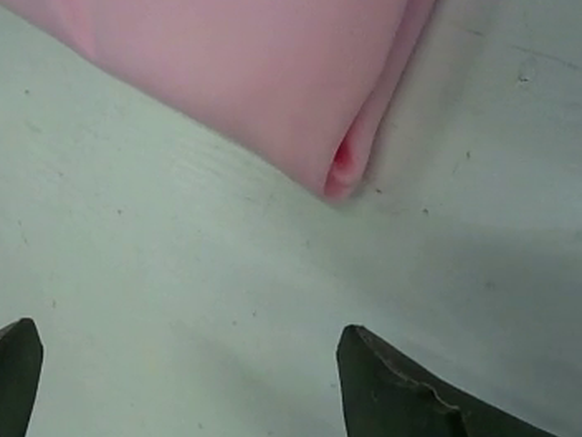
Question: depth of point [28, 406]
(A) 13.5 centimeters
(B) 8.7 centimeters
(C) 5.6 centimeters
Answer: (A)

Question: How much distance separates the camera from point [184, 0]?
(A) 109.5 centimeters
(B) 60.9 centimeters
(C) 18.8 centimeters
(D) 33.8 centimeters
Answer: (C)

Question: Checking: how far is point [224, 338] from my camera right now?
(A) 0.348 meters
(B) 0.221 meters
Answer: (B)

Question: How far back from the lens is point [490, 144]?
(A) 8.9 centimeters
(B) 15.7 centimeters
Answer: (B)

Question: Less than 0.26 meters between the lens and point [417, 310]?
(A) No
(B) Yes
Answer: (B)

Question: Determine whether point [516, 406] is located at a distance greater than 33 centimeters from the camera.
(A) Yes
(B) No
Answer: (B)

